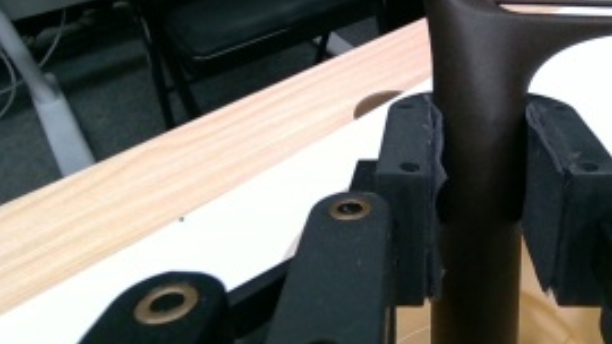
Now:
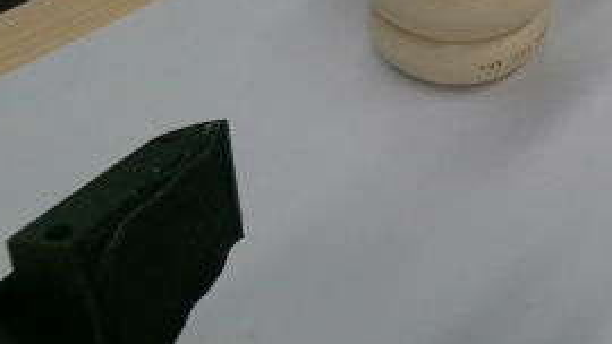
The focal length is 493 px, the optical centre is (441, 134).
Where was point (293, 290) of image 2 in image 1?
out of view
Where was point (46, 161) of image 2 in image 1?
out of view
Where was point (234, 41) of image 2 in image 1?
out of view
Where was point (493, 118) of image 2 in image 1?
out of view
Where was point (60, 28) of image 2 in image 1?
out of view
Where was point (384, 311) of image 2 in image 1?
out of view
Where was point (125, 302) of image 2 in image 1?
on the gripper
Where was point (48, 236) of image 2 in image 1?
on the gripper
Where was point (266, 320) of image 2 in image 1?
out of view
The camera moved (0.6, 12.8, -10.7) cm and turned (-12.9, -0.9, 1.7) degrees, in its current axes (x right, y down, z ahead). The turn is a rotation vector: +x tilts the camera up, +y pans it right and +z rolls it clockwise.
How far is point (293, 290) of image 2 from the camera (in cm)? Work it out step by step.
Match in image 1: out of view, so can't triangulate
Estimated depth ≈ 20.1 cm
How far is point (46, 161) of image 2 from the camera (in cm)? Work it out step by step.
Match in image 1: out of view, so can't triangulate
Estimated depth ≈ 24.0 cm
